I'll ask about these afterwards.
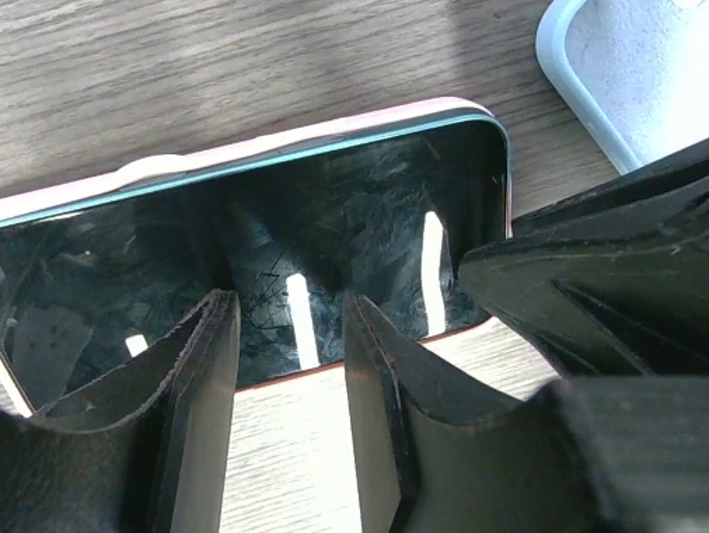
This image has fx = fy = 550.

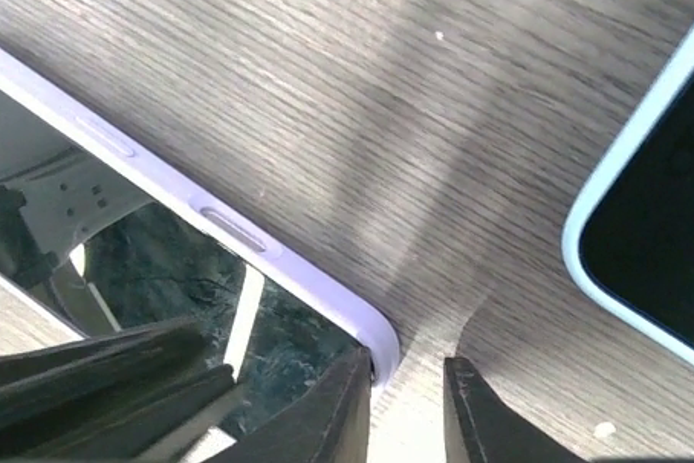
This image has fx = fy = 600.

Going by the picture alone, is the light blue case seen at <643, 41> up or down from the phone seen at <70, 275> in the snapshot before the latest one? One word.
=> up
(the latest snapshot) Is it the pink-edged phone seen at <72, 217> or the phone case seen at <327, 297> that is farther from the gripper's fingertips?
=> the pink-edged phone
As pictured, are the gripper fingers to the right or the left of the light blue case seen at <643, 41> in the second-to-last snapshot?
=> left
